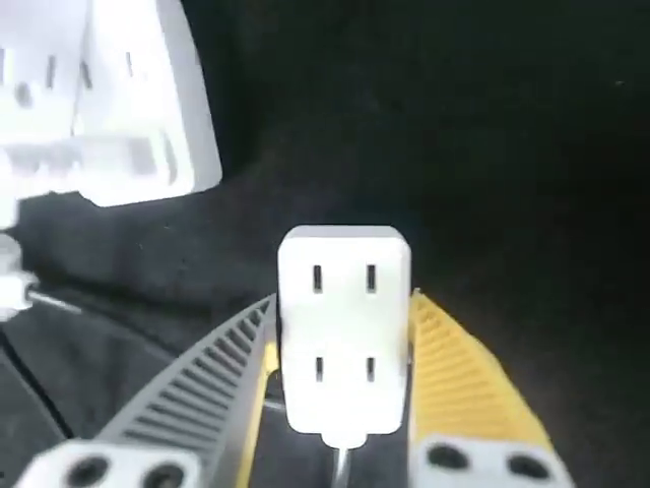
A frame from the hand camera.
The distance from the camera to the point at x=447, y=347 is 99 mm.
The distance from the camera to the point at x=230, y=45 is 117 mm.
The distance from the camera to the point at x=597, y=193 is 113 mm.
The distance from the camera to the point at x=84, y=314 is 148 mm.
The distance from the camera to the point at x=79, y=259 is 143 mm.
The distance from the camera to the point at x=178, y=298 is 141 mm.
